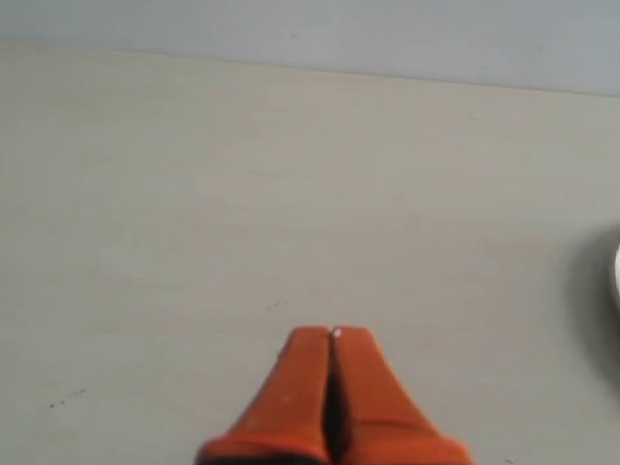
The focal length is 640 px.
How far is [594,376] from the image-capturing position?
1.096 feet

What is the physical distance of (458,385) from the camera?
0.32m

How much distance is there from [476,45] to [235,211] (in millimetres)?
307

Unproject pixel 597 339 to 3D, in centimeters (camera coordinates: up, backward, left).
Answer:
(-5.9, -35.4, -15.7)

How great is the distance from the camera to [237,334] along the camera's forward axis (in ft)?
1.11

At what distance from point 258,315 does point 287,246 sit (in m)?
0.06

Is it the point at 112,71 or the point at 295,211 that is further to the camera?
the point at 112,71

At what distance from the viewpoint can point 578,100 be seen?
23.58 inches

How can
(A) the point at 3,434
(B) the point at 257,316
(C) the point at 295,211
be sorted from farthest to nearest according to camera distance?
(C) the point at 295,211 → (B) the point at 257,316 → (A) the point at 3,434

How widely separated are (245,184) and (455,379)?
200 mm

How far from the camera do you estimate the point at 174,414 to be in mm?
299

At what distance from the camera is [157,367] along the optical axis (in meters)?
0.32

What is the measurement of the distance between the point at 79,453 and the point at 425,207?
0.864 ft

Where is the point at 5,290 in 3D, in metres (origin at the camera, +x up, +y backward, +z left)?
(-0.030, -0.351, 0.161)

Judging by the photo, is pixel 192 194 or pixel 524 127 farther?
pixel 524 127

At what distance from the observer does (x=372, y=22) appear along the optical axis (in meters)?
0.58

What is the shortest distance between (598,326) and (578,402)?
0.199 ft

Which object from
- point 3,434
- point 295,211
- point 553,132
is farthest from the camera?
point 553,132

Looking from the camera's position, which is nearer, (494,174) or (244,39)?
(494,174)

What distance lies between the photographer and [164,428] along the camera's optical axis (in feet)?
0.96

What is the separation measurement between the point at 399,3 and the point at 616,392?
37.8 centimetres

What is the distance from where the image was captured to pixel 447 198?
453mm

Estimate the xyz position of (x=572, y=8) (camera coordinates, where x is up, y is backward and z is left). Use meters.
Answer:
(0.199, -0.563, -0.233)
